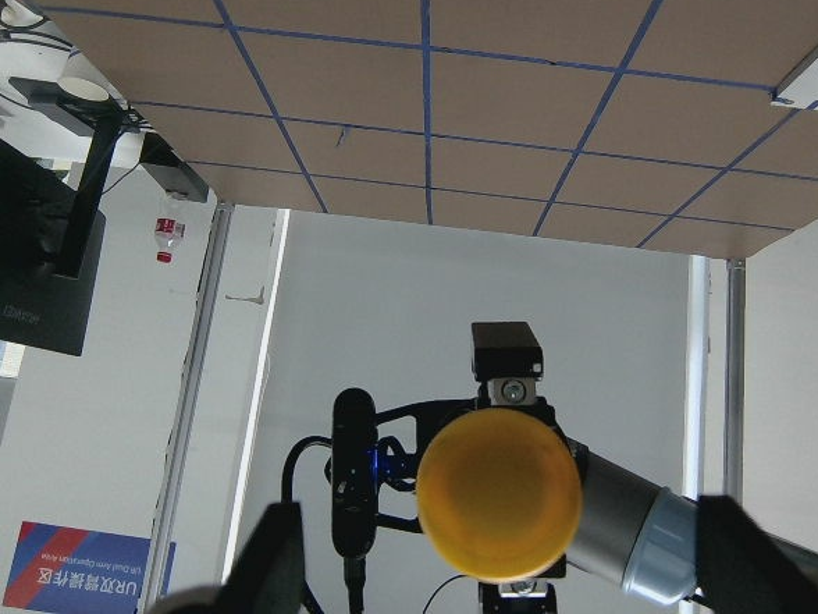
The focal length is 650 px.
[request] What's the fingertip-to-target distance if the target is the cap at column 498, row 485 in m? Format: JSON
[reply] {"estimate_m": 0.012}
